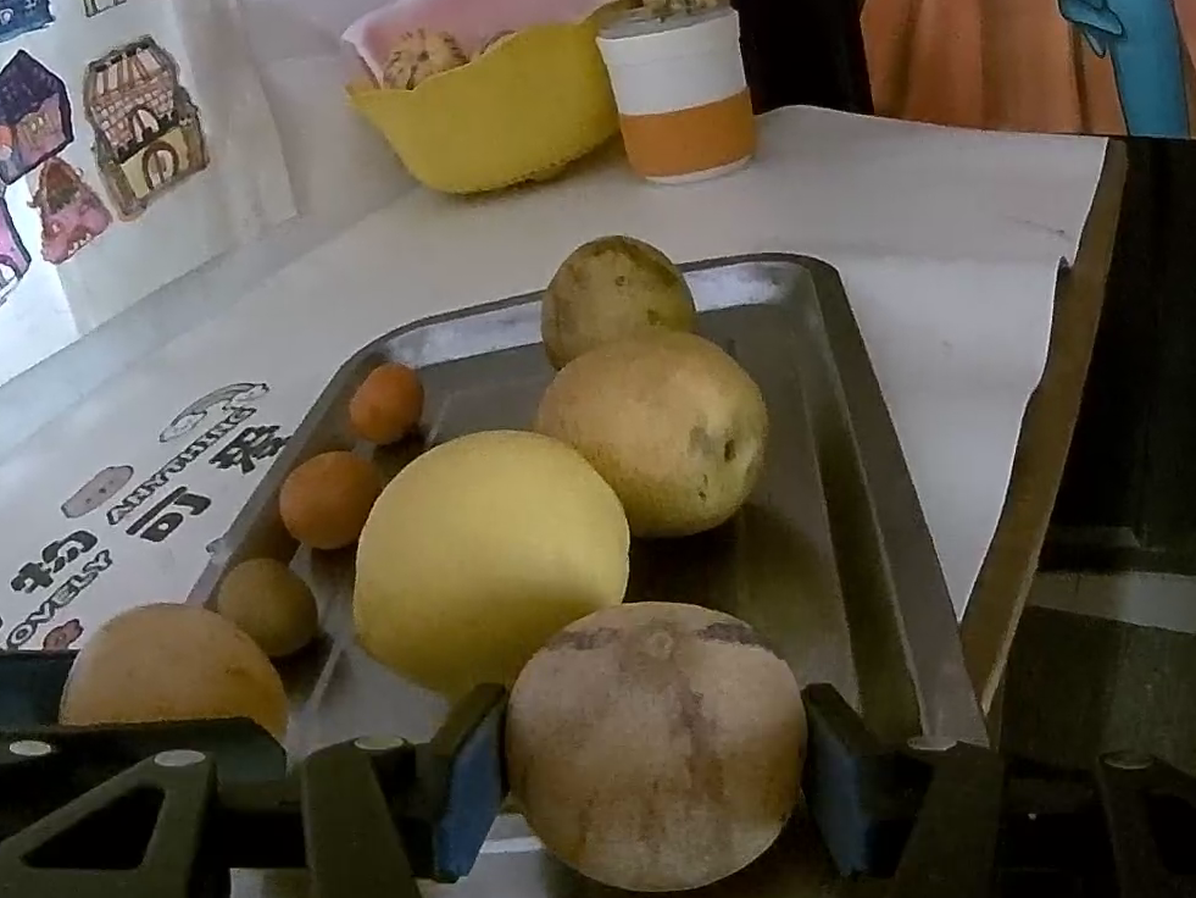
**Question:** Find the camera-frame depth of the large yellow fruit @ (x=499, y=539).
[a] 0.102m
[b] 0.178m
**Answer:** b

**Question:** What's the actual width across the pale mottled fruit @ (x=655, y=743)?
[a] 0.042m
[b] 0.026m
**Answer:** a

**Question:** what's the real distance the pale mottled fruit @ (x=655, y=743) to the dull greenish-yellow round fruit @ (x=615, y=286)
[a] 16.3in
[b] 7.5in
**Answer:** b

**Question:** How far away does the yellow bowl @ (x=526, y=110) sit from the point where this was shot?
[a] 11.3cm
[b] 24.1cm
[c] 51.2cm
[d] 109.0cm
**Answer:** c

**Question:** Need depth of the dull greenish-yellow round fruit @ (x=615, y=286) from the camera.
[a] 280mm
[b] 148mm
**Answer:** a

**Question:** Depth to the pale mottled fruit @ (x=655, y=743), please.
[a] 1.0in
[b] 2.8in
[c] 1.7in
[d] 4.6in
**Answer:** d

